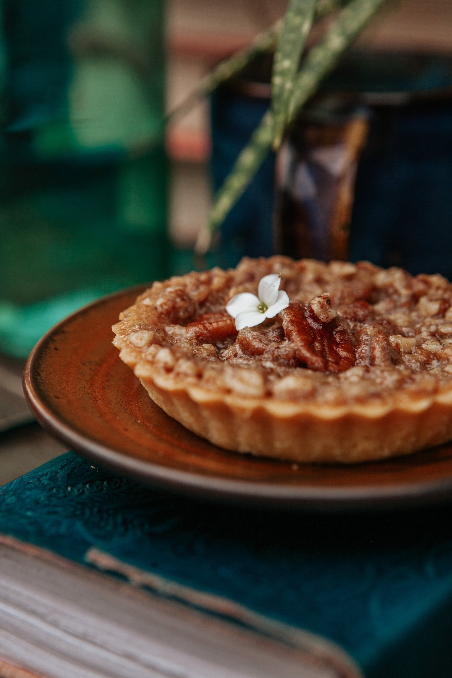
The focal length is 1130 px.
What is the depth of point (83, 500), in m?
0.314
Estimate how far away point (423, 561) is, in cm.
28.8
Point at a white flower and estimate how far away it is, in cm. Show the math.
Pixel: (259, 304)
Endpoints: (235, 318), (281, 290)
Size in pixels = √((281 - 235)² + (318 - 290)²) = 54 px
Physical size ≈ 1.6 cm
Depth = focal length × physical size / size in pixels = 1130 × 1.6 / 54 = 33.5 cm
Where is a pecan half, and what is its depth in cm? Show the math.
Pixel: (318, 335)
Endpoints: (290, 304), (348, 369)
Size in pixels = √((348 - 290)² + (369 - 304)²) = 87 px
Physical size ≈ 2.4 cm
Depth = focal length × physical size / size in pixels = 1130 × 2.4 / 87 = 31.2 cm
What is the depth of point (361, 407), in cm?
28.9
